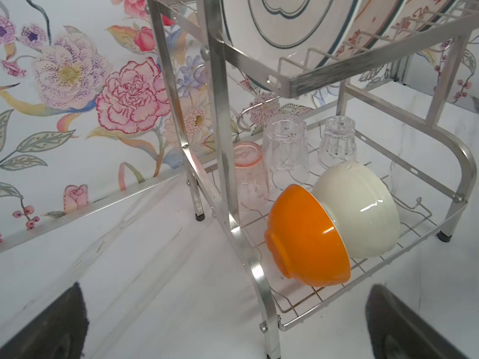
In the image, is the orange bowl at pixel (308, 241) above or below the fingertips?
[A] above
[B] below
[A]
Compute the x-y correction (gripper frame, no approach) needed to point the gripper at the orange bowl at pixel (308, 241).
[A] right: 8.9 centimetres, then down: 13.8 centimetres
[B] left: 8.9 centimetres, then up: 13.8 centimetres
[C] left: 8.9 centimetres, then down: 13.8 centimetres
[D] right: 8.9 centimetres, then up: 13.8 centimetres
[A]
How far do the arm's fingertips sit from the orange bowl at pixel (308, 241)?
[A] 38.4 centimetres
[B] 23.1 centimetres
[B]
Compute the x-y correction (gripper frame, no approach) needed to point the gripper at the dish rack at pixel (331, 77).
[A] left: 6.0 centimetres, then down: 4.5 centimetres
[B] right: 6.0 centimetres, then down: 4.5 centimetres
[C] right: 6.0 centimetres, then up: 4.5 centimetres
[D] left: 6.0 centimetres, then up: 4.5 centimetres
[C]
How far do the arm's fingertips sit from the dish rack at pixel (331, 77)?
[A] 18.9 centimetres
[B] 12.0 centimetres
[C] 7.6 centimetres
[B]
